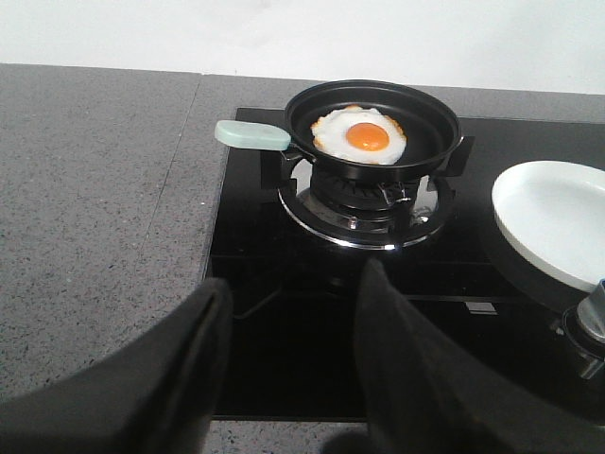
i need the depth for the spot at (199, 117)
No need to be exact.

It's 59 cm away.

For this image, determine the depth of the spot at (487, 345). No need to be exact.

Looks like 35 cm.

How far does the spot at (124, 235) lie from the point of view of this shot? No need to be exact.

I'd say 43 cm.

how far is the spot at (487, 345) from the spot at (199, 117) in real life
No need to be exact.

Approximately 42 cm.

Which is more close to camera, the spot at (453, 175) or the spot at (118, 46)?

Going with the spot at (453, 175).

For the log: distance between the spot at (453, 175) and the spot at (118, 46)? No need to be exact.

Somewhere around 50 cm.

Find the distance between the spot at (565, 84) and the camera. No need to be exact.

Close to 71 cm.

